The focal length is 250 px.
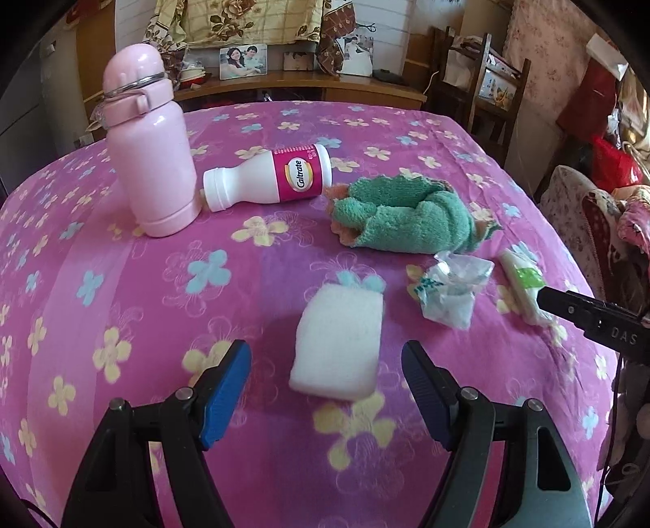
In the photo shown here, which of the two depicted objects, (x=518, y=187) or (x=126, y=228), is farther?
(x=518, y=187)

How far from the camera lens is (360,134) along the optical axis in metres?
0.346

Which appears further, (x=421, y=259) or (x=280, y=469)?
(x=421, y=259)

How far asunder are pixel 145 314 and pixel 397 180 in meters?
0.213

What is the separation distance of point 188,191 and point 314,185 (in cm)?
10.7

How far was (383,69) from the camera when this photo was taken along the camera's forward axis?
1.065 meters

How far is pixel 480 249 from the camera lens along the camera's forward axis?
0.210 metres

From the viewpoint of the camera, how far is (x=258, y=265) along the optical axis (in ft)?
0.578

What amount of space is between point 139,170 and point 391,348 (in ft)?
0.703

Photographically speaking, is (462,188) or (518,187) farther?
(518,187)

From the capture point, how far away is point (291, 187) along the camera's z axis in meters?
0.194

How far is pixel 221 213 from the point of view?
206 millimetres

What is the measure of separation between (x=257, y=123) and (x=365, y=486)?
47.2 cm

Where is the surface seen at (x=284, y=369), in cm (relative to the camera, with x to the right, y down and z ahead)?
(-2.3, 5.2, 13.4)

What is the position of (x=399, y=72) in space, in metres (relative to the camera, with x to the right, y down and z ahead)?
(0.459, -1.258, 1.077)

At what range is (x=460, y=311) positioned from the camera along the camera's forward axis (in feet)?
0.455

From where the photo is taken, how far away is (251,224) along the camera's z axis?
7.88 inches
